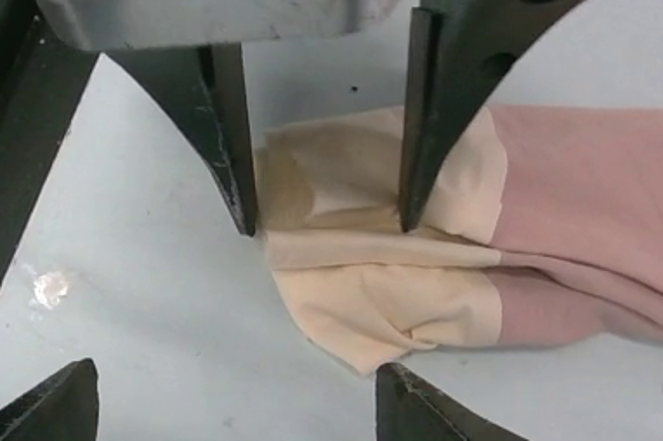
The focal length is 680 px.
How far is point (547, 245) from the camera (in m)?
0.226
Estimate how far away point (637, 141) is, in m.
0.240
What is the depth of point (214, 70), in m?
0.165
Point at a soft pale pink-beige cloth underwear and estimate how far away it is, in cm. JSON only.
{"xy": [575, 224], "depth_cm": 22.8}
